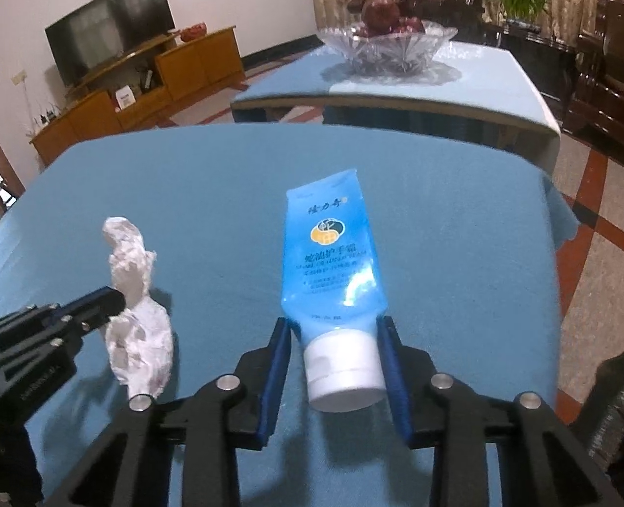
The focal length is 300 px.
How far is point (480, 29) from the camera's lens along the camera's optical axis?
4.622ft

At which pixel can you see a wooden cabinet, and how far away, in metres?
(137, 94), 2.162 metres

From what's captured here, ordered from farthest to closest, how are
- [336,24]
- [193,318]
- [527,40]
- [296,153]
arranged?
[336,24]
[527,40]
[296,153]
[193,318]

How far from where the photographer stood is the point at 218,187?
1.013 ft

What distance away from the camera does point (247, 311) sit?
0.200m

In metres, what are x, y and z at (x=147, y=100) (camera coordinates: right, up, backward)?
(-1.472, 1.320, -2.110)

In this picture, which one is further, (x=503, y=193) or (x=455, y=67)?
(x=455, y=67)

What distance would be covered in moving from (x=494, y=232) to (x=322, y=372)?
0.584 feet

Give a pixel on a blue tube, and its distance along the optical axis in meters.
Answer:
(331, 257), 0.142 meters

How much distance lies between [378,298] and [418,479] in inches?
3.83

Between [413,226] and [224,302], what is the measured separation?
151mm

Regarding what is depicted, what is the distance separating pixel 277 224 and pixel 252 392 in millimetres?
186

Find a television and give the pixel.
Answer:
[110,33]

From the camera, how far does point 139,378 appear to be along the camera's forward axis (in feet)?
0.437

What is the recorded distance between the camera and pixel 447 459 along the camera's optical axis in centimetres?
4.8

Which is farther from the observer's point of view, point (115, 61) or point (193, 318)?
point (115, 61)

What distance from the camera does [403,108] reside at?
393 mm

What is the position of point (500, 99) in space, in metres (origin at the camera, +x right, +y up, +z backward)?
(0.289, 0.240, -0.355)

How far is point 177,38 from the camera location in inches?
84.46

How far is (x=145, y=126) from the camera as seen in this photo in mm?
2191
